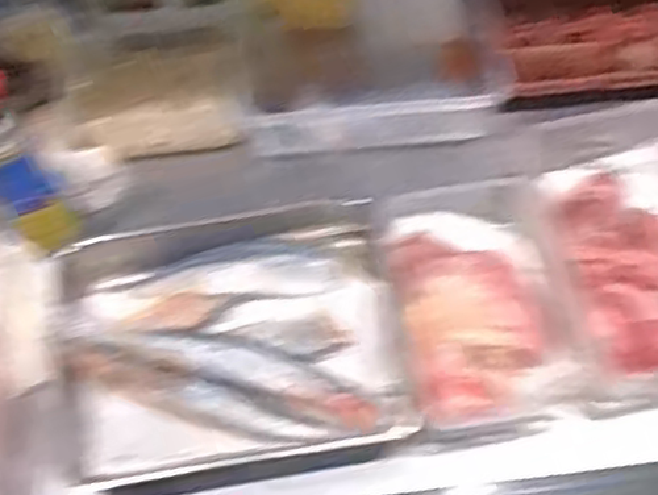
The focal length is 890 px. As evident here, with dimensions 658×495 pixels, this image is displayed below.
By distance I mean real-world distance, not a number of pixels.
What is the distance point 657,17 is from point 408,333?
0.382 m

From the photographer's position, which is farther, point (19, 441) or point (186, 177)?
point (186, 177)

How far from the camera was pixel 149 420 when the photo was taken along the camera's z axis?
2.538 feet

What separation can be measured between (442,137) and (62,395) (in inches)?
16.98

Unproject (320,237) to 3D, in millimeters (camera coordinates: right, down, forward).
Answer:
(-8, -9, 839)

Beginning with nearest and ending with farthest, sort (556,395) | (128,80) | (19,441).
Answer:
(556,395)
(19,441)
(128,80)

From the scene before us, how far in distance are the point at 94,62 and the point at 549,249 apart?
0.482 m

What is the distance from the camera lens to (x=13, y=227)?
0.865 metres

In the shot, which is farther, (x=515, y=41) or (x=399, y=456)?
(x=515, y=41)

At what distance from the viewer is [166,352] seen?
771mm

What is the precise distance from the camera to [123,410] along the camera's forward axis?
0.780m

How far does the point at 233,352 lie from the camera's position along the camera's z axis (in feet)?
2.542

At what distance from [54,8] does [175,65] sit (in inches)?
5.14

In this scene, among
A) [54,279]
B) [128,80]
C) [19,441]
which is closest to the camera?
[19,441]

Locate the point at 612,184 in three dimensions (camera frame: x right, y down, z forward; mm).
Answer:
(258, -57, 806)

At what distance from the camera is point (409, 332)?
2.465 ft

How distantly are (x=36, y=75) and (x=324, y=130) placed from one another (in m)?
0.290

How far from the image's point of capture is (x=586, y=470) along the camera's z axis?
73.5 centimetres

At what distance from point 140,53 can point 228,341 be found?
346mm

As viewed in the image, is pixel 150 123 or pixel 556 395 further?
pixel 150 123

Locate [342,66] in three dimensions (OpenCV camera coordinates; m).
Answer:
(0.015, -0.200, 0.989)

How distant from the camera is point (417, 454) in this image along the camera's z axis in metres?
0.754

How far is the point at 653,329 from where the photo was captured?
73.3 cm
